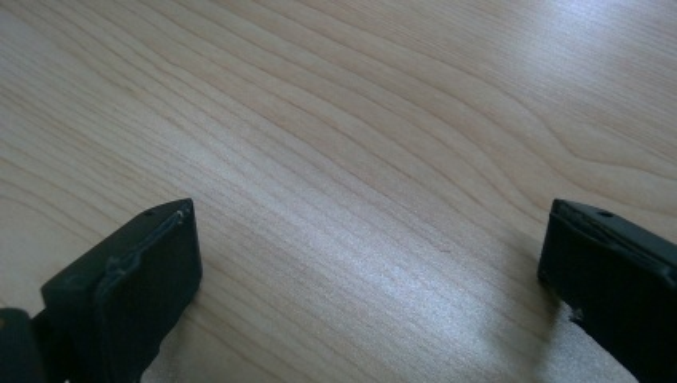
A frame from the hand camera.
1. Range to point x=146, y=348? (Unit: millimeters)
63mm.
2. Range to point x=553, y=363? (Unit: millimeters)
87mm.
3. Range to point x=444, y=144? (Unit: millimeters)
116mm.
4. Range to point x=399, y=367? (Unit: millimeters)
87mm.
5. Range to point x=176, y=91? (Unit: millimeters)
127mm.
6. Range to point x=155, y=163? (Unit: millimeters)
114mm.
